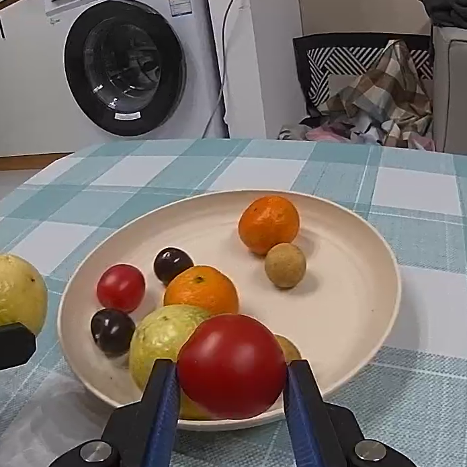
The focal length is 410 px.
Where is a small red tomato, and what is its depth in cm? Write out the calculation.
Pixel: (121, 287)
Opposite edges: (98, 280), (145, 294)
Size in pixels = sqrt((145 - 98)**2 + (294 - 280)**2) = 49 px
True size ~ 3.0 cm
Depth = focal length * true size / size in pixels = 410 * 3.0 / 49 = 25.1 cm
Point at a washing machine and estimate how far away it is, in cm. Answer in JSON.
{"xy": [138, 44], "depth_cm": 138.5}
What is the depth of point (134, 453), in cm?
7.9
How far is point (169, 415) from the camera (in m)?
0.099
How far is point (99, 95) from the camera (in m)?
1.284
